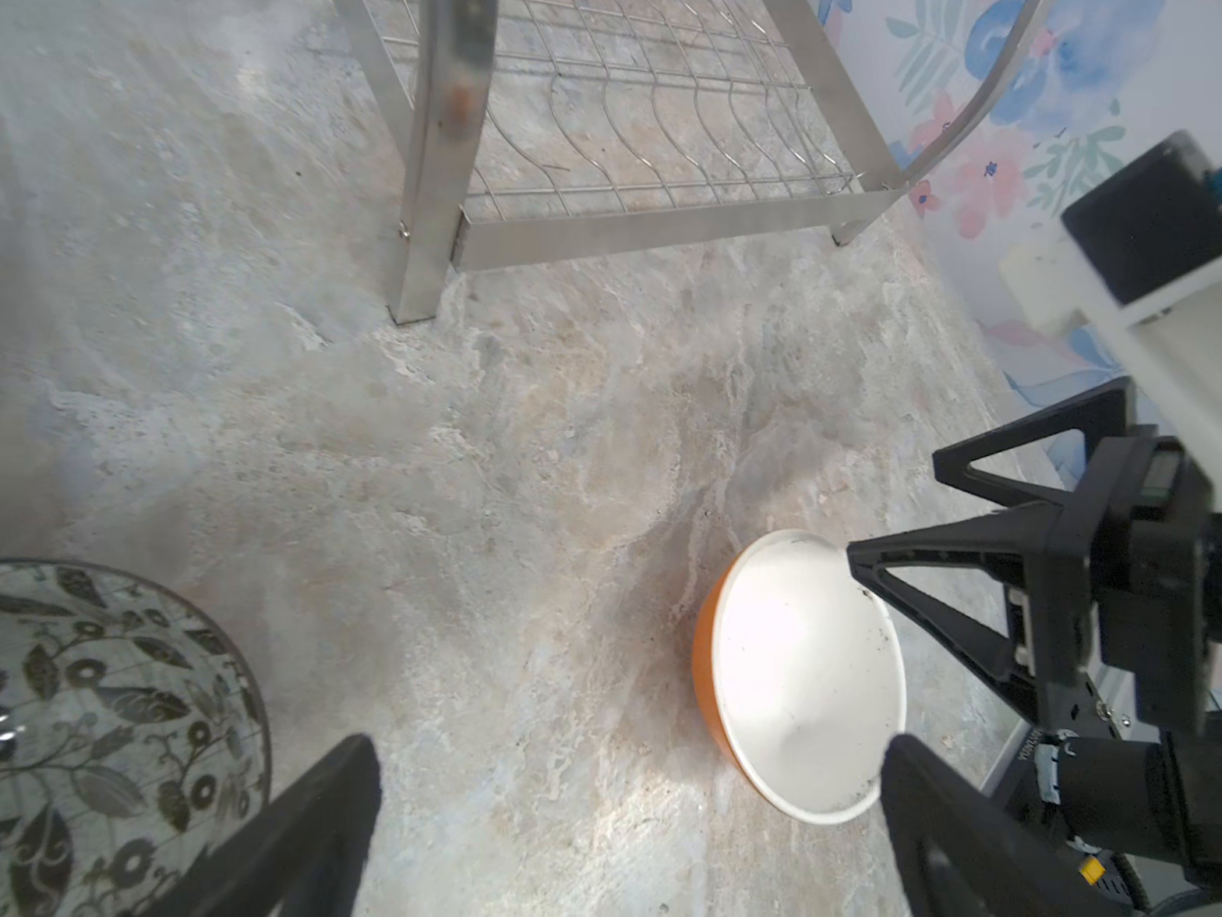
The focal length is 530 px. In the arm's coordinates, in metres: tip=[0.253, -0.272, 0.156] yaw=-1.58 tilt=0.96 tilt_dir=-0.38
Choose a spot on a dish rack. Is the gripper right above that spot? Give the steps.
Dish rack: pixel (604, 115)
Going straight down, the gripper lands at: (466, 729)
Error right in the picture ≈ 0.051 m
Error up in the picture ≈ 0.366 m
Picture right, in the arm's axes = (cos(yaw), sin(yaw)) = (cos(-1.58), sin(-1.58)) = (-0.009, -1.000)
Picture up, in the arm's axes = (-sin(yaw), cos(yaw)) = (1.000, -0.009)
Move = error right × picture right + error up × picture up = 0.051 × (-0.009, -1.000) + 0.366 × (1.000, -0.009) = (0.366, -0.054) m
Target = tip + move = (0.253, -0.272) + (0.366, -0.054) = (0.619, -0.326) m
Length of the move = √(0.366² + (-0.054)²) = 0.370 m
Lined up (within 0.02 m)? 0.370 ≥ 0.02, so no
